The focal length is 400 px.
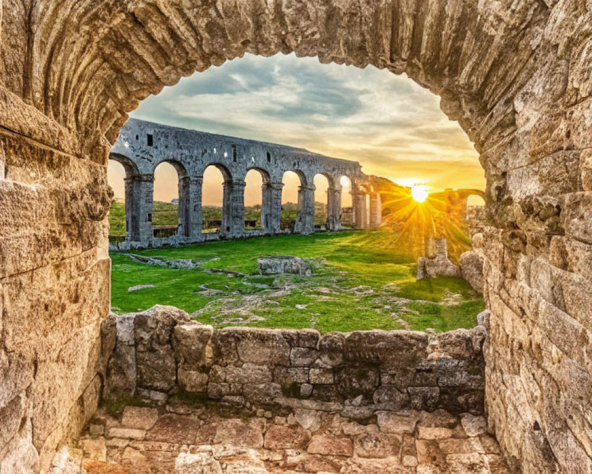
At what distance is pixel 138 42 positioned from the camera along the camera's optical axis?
2.75 m

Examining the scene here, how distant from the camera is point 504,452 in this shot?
2.80 m

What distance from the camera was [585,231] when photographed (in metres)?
1.79

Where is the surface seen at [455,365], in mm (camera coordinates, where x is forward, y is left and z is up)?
(3387, -1361, -1099)

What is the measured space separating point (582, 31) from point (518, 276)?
148 centimetres

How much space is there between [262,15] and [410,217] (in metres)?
18.7

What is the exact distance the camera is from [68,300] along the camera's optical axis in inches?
111

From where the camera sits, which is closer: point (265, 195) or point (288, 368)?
point (288, 368)

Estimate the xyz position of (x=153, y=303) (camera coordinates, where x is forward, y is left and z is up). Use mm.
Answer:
(6844, 2455, -1148)

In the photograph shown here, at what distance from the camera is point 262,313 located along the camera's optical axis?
20.0ft

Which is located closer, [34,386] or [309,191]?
[34,386]

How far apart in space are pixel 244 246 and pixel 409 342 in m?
15.7

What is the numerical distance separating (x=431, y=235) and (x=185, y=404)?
26.2 feet

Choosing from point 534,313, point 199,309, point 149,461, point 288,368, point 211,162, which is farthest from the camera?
point 211,162

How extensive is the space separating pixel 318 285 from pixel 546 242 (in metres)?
6.37

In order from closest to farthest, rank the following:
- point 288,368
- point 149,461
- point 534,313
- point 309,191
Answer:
point 534,313, point 149,461, point 288,368, point 309,191

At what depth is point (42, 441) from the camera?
241 cm

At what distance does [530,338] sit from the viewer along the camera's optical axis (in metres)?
2.36

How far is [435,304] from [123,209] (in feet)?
91.5

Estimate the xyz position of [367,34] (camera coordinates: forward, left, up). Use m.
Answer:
(2.77, -0.50, 1.41)

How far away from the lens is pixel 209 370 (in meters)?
3.56

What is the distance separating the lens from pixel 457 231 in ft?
47.6
